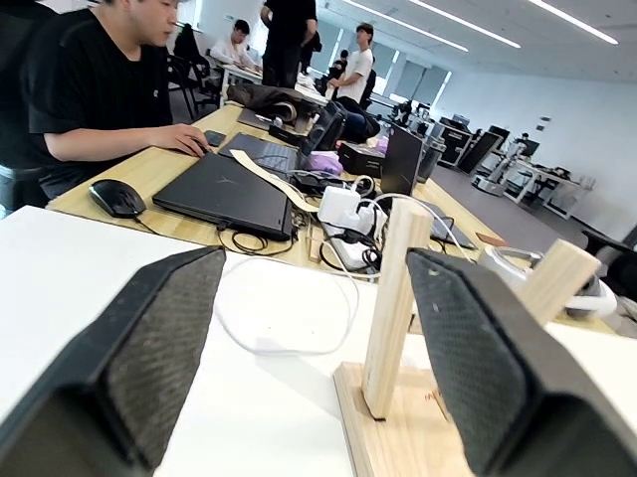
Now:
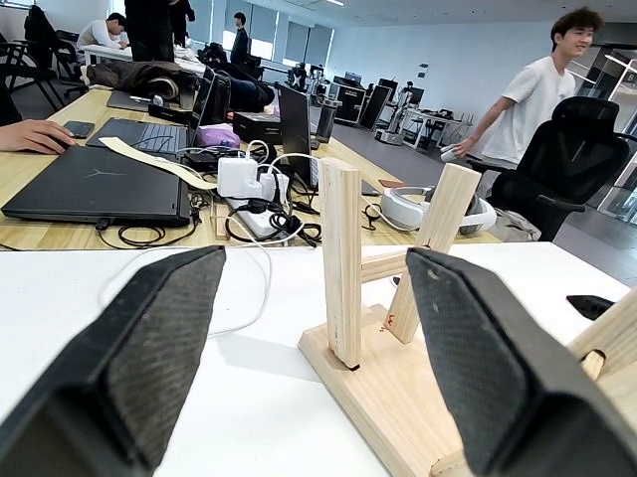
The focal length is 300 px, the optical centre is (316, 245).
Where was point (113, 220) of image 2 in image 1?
[230, 223]
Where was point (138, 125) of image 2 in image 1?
[259, 142]
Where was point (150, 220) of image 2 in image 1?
[258, 230]
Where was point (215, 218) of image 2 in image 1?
[310, 239]
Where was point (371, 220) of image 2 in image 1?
hidden
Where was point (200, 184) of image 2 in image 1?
[302, 205]
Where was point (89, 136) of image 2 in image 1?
[220, 146]
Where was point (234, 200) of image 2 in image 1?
[330, 226]
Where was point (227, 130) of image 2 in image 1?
[333, 159]
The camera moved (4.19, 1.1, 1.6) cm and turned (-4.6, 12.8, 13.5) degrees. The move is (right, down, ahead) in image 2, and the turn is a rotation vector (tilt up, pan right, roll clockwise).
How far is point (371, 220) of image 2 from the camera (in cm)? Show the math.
In image 1: hidden, so can't triangulate
Depth by eye ≈ 77.4 cm
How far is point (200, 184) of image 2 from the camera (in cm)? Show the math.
In image 1: (302, 205)
Lens distortion: small
With the camera's turn undone = (302, 205) rotated by (4.6, -12.8, -13.5) degrees = (220, 191)
Disparity in x = 220 - 200 = 20 px
Pixels from centre = 220 - 316 = -96 px
Depth = (focal length * move right - pixels from centre * move ahead) / disparity = (300 * 4.19 - (-96) * 1.6) / 20 = (1257 - (-153.6)) / 20 = 1410.6 / 20 = 70.5 cm
